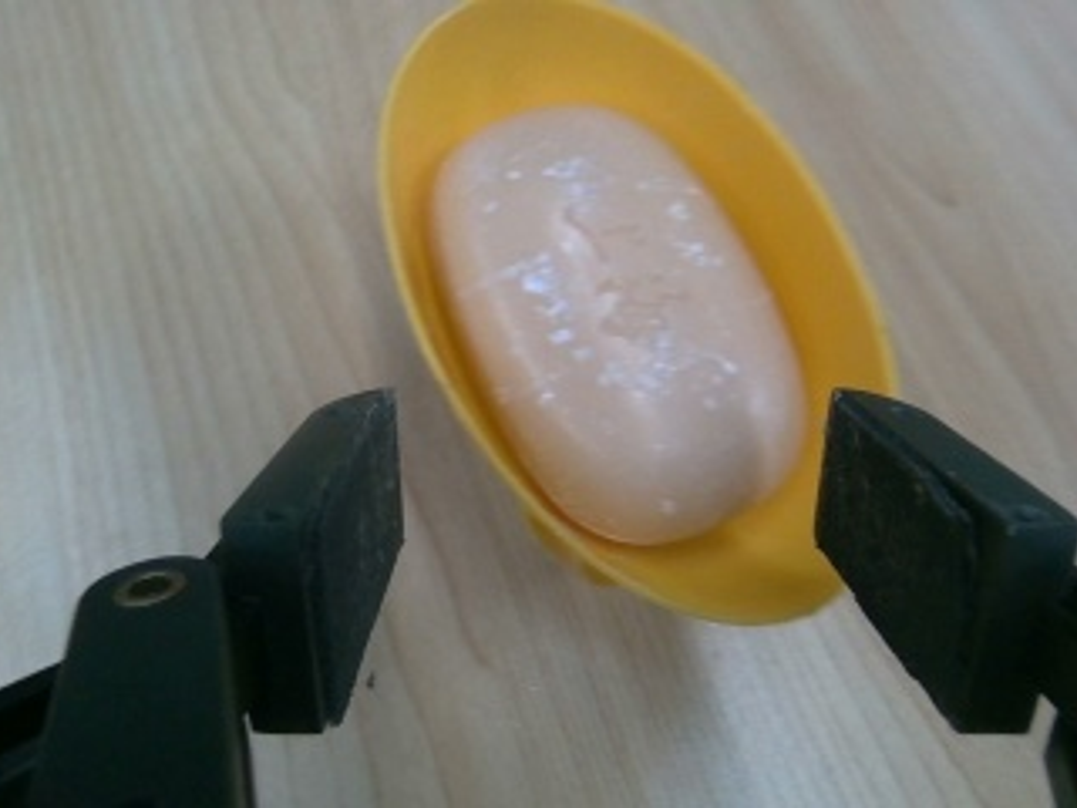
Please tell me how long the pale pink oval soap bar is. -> That's around 3.3 in.
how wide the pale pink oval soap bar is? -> About 2.1 in.
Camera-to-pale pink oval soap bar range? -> I'd estimate 5.0 in.
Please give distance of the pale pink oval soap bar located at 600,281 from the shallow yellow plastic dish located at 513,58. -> 2.3 in or so.
